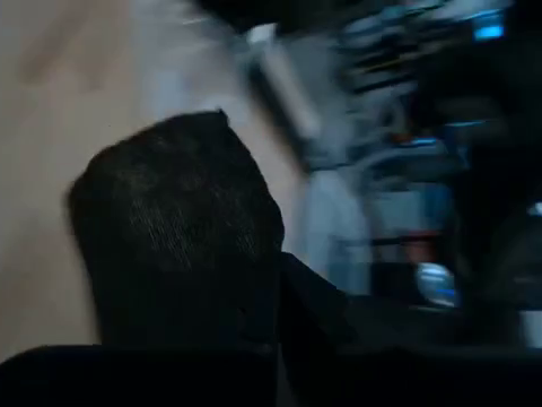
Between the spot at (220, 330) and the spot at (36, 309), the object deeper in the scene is the spot at (36, 309).
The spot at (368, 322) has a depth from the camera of 7 centimeters.
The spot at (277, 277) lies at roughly 9 centimeters from the camera.
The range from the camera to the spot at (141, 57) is 40 centimeters.
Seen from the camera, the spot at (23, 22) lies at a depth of 29 centimeters.
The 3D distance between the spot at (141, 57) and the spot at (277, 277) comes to 40 centimeters.
